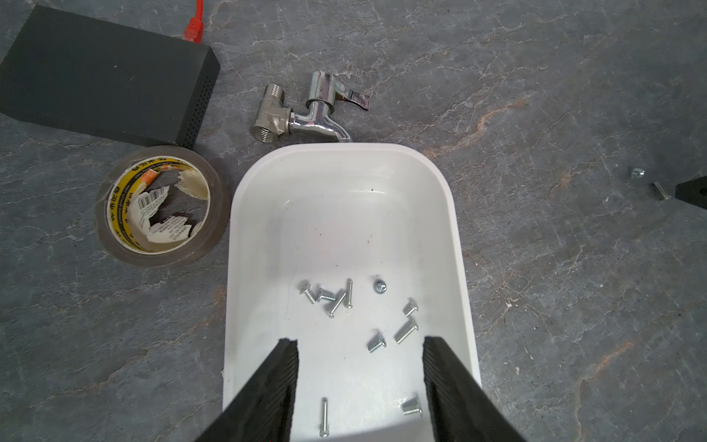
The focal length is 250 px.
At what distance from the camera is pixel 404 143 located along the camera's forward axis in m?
0.269

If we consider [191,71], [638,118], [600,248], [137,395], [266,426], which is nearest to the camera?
[266,426]

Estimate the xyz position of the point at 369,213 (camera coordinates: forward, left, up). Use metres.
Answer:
(0.244, -0.013, 0.001)

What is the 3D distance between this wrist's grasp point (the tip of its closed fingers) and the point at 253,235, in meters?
0.130

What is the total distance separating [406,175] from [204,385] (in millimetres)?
234

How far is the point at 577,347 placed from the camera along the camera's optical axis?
0.242 meters

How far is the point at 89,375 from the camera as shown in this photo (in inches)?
7.63

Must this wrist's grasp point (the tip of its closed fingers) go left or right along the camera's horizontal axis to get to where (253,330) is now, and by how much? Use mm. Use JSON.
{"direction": "left", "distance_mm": 77}

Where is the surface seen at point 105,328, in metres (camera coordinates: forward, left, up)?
(0.202, 0.206, -0.088)

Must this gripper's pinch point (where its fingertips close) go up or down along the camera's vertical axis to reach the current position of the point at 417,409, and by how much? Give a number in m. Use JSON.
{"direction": "down", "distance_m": 0.106}

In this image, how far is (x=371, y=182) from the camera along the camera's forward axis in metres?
0.236

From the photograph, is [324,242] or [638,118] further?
[638,118]

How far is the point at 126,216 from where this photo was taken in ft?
0.719

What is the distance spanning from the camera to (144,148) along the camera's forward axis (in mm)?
216

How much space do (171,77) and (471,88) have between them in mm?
317

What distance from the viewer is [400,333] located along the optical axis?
0.731ft

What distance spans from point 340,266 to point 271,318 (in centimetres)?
7.2

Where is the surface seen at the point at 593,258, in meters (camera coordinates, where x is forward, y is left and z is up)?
(0.266, -0.256, -0.044)

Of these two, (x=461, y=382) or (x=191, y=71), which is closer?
(x=461, y=382)

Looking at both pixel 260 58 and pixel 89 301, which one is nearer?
pixel 89 301

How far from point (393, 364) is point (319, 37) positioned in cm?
33.3

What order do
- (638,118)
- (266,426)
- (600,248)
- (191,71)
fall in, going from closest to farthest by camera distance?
(266,426) < (191,71) < (600,248) < (638,118)

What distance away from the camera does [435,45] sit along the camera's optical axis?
11.99 inches

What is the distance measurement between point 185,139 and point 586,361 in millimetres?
431

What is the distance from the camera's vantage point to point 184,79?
0.749ft

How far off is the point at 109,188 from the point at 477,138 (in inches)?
14.01

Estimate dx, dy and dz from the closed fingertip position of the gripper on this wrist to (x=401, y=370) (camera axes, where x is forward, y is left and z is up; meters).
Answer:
(0.122, -0.039, -0.078)
